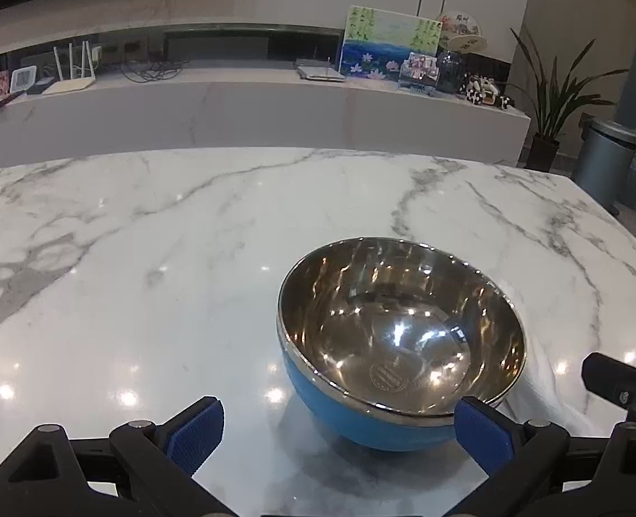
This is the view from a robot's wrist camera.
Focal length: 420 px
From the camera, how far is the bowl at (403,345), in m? 0.233
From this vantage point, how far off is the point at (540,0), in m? 1.421
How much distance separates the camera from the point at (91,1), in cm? 120.4
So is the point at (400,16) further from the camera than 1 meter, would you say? yes
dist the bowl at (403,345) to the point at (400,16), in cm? 159.6
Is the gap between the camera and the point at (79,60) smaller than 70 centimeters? no
